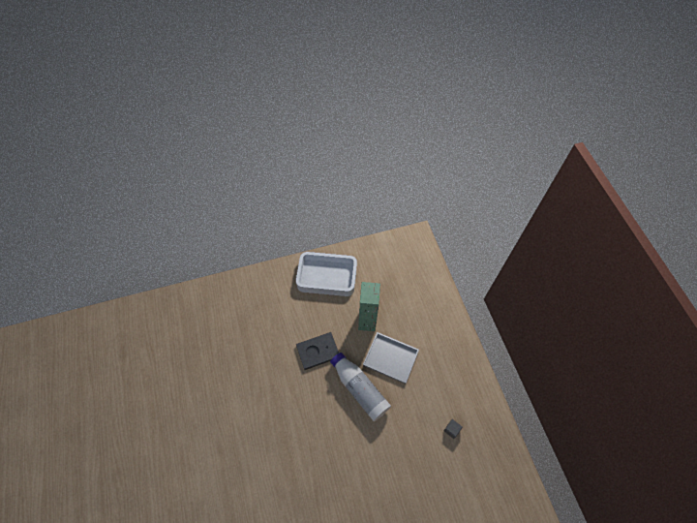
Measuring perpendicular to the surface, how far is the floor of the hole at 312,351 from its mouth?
0.5 centimeters
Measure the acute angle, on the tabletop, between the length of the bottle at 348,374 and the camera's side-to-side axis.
51°
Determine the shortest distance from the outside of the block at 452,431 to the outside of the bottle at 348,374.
10.6 centimeters
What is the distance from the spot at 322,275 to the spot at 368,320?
16.9 centimeters
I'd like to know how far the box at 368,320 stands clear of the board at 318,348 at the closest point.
5.5 centimeters
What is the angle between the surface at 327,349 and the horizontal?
0°
